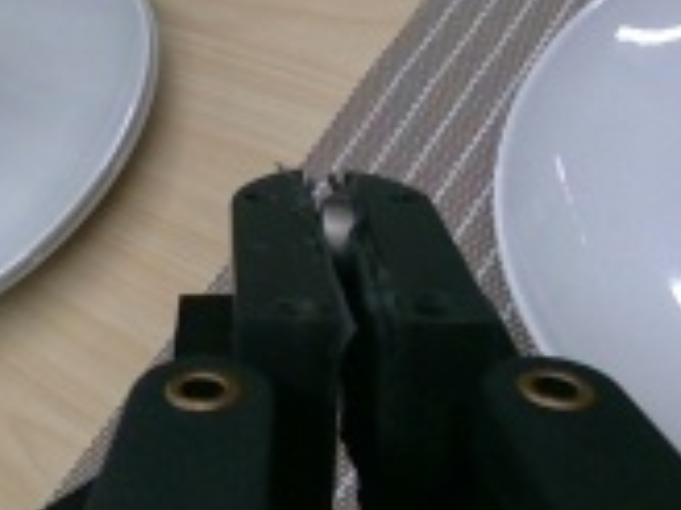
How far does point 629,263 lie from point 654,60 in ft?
0.231

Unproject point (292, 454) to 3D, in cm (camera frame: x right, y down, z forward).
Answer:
(-0.4, 1.7, 8.0)

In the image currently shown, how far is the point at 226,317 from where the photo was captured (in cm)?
9.1

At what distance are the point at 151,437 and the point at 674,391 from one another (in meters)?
0.192

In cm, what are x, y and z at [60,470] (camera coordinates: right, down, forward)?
(-8.7, 6.6, 27.5)

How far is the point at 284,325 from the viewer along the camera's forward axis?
0.077m

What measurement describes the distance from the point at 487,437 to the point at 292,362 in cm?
1.7

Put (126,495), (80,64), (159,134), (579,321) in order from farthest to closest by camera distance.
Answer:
(80,64) > (159,134) > (579,321) > (126,495)

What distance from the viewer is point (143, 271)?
1.004 feet

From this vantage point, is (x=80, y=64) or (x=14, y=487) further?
(x=80, y=64)

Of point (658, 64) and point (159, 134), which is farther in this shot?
point (159, 134)

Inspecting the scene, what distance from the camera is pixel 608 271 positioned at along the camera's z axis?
9.99 inches

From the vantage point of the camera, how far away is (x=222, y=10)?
1.200 feet

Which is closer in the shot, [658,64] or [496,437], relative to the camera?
[496,437]

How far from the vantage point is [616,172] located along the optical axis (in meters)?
0.270

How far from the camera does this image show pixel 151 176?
32.8cm

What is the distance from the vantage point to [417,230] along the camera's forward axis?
95 mm

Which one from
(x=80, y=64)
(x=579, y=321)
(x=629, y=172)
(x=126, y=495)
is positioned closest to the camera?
(x=126, y=495)

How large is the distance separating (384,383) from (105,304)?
0.785ft

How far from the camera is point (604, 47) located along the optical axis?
0.935 ft

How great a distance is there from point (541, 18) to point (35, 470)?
0.225 m

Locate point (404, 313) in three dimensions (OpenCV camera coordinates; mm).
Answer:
(5, 5, 79)
